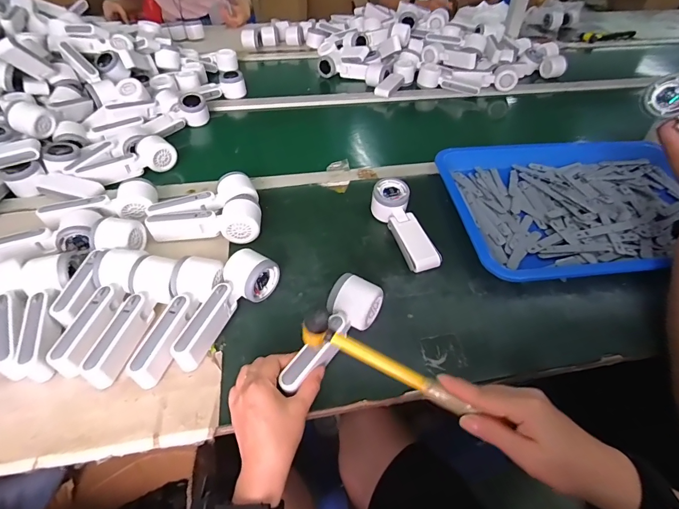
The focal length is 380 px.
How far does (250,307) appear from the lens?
0.520 m

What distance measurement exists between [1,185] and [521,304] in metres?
0.855

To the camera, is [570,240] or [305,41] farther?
[305,41]

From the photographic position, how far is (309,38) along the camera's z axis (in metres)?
1.211

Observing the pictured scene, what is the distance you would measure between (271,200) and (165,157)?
23.2 cm

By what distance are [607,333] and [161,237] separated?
2.131 ft

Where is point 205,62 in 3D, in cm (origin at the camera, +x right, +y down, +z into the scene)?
(-37.9, -54.8, 107.0)

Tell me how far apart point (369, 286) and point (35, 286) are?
1.395 ft

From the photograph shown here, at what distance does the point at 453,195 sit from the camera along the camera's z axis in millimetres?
631

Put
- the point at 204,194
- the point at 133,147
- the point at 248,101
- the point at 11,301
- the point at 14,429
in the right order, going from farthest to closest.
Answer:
the point at 248,101, the point at 133,147, the point at 204,194, the point at 11,301, the point at 14,429

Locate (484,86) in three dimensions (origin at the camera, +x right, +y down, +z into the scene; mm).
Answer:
(391, -451, 995)

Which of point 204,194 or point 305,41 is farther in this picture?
point 305,41

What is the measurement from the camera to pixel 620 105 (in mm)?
965

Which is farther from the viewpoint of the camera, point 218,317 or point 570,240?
point 570,240

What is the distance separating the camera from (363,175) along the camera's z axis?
72.4 centimetres

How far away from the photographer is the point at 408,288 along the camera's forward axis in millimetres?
541

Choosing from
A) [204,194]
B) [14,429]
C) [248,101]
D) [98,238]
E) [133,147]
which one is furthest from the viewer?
[248,101]

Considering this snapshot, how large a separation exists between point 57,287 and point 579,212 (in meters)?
0.787

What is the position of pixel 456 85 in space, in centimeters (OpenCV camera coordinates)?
(31.2, -45.0, 99.0)

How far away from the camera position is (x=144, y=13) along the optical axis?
155.7 centimetres

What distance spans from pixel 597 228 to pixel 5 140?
3.385 ft

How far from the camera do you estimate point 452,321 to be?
49.6cm

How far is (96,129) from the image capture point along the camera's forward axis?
2.512 feet
